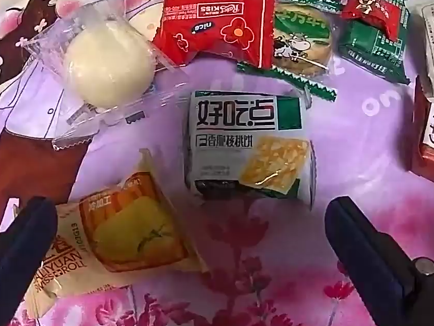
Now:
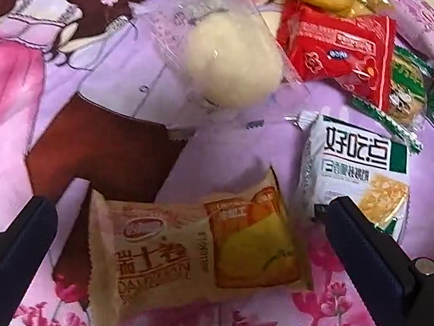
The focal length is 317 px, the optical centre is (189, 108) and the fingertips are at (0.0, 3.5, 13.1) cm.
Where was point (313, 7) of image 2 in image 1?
out of view
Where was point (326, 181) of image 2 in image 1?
[201, 156]
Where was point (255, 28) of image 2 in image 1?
[111, 30]
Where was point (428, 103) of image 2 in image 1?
[338, 42]
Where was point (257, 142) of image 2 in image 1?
[144, 133]
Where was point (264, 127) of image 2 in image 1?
[148, 117]
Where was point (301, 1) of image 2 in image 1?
out of view
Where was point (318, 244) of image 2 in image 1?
[220, 221]
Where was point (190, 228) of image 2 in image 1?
[66, 221]
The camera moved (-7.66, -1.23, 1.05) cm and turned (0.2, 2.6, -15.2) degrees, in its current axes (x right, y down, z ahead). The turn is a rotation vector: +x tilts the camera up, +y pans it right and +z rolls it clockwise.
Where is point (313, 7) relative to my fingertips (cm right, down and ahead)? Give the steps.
Match in image 1: out of view, so can't triangulate
Estimated depth ≈ 19.6 cm
Right of the camera ≈ 8.4 cm
Down from the camera ≈ -6.8 cm
From the fingertips = (right, down, depth) - fingertips = (8.4, -6.8, 19.6) - (0.0, 3.5, 13.1) = (8.4, -10.3, 6.5) cm
If I closed now, would that point be between the fingertips? no
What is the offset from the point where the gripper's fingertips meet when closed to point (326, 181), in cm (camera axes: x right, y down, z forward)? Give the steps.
Match in image 1: (201, 156)
Lens distortion: too large to triangulate
Estimated depth ≈ 14.7 cm
Right of the camera ≈ 6.9 cm
Down from the camera ≈ 3.7 cm
From the fingertips = (right, down, depth) - fingertips = (6.9, 3.7, 14.7) - (0.0, 3.5, 13.1) = (6.9, 0.2, 1.6) cm
If I closed now, would that point be between the fingertips? no
